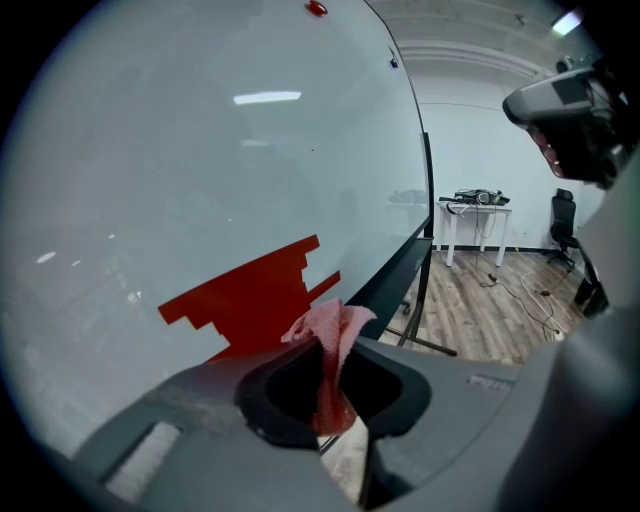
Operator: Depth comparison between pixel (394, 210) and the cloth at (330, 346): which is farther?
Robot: pixel (394, 210)
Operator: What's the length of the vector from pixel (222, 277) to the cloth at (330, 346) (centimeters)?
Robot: roughly 8.0 cm
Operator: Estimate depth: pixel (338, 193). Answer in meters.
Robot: roughly 0.128 m
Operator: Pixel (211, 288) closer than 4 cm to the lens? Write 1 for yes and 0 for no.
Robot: 0
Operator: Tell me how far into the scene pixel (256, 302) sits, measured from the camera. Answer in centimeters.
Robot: roughly 8.9 cm
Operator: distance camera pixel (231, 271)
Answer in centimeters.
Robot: roughly 7.7 cm
